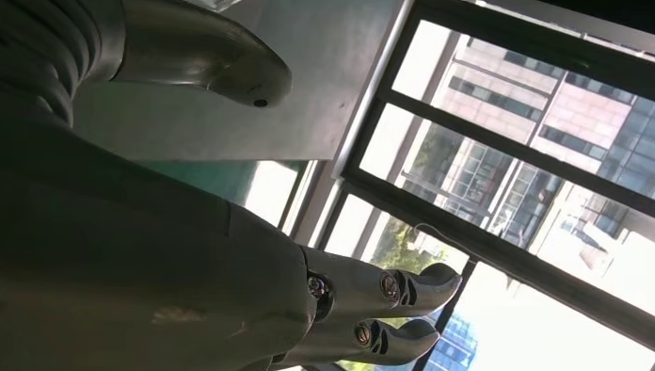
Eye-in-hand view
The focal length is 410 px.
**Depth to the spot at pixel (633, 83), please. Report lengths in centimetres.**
193.5 centimetres from the camera.

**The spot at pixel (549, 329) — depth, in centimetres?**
About 216.9 centimetres.

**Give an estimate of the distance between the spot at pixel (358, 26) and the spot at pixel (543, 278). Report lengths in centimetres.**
Best guess: 207.9 centimetres.

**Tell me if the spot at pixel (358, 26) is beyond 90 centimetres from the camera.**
no

